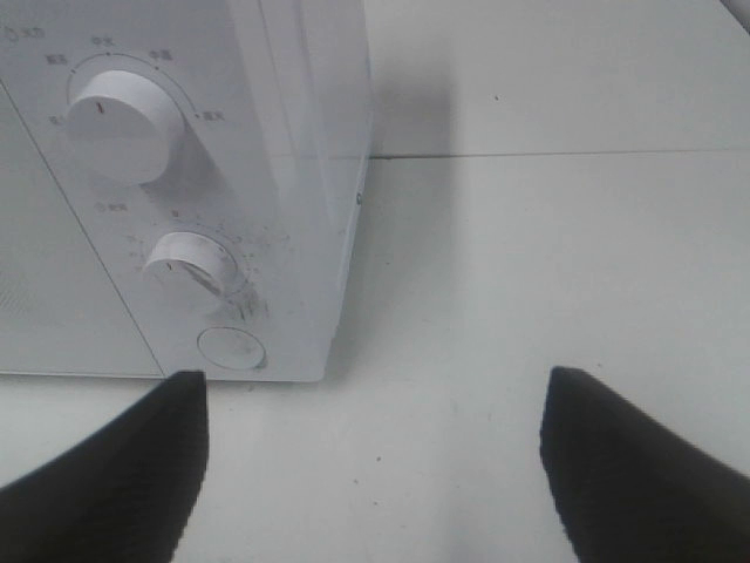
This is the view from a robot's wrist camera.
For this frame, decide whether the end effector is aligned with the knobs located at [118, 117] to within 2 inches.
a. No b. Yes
a
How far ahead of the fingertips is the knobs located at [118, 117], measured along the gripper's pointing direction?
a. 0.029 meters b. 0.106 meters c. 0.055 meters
b
